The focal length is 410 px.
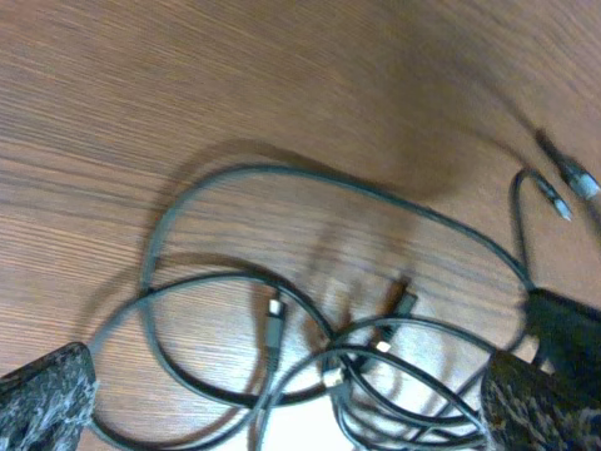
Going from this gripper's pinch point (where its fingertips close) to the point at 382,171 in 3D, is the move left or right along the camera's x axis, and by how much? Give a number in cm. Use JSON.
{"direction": "right", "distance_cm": 5.2}

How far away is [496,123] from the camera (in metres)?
0.270

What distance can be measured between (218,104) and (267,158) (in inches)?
1.53

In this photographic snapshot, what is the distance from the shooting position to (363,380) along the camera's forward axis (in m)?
0.284

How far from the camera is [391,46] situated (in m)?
0.233

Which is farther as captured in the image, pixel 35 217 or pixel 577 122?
pixel 577 122

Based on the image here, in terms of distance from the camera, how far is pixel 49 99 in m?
0.187

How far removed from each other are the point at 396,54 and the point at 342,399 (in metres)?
0.230

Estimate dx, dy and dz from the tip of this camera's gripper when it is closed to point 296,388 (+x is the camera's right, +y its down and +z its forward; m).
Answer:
(-0.001, 0.079, 0.184)

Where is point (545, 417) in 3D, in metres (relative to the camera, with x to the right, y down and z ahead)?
(0.045, 0.036, 0.075)

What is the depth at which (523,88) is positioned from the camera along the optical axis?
26.9 cm

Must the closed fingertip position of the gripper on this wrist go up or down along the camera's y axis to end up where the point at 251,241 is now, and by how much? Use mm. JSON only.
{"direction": "up", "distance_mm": 25}

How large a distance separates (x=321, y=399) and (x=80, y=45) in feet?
0.848

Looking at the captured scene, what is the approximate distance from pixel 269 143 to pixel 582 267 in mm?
289

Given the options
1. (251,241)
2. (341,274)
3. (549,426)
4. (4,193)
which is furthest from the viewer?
(341,274)

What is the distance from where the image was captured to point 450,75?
9.82 inches

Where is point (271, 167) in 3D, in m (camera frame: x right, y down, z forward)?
(-0.017, -0.033, 0.229)

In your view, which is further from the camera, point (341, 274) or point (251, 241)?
point (341, 274)

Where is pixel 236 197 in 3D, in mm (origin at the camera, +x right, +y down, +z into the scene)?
(-36, -16, 228)

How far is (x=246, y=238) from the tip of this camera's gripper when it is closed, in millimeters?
147

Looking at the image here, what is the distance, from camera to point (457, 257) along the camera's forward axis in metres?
0.292

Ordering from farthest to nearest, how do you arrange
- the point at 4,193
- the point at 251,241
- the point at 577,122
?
1. the point at 577,122
2. the point at 251,241
3. the point at 4,193

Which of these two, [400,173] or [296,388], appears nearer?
[400,173]

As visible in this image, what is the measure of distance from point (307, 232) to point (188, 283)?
0.249 feet

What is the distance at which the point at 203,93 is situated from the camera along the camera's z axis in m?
0.208

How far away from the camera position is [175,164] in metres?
0.213

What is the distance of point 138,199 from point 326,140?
10.9cm
